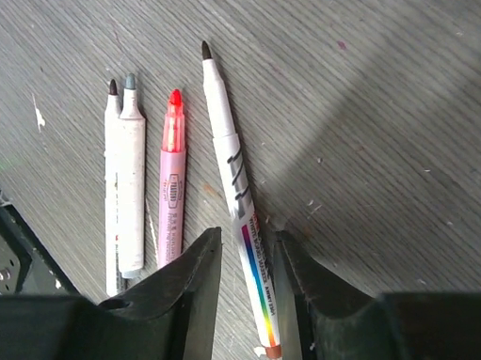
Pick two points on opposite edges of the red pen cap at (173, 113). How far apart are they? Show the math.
True size ≈ 2.5 cm
Endpoints: (173, 90), (173, 151)
Size in the image = 151 - 90 = 61 px
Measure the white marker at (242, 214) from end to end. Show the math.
True size ≈ 13.5 cm
Endpoints: (202, 43), (276, 358)
Size in the image = sqrt((276 - 202)^2 + (358 - 43)^2) = 324 px
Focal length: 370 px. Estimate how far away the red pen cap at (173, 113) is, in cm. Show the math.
Depth = focal length * true size / size in the image = 370 * 2.5 / 61 = 15.2 cm
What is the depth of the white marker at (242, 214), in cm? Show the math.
Depth = focal length * true size / size in the image = 370 * 13.5 / 324 = 15.4 cm
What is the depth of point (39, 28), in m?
0.20
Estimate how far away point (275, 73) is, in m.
0.13
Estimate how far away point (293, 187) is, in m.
0.14
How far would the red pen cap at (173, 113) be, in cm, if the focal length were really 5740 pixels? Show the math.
Depth = focal length * true size / size in the image = 5740 * 2.5 / 61 = 235.2 cm
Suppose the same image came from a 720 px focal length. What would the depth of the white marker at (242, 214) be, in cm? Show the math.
Depth = focal length * true size / size in the image = 720 * 13.5 / 324 = 30.0 cm
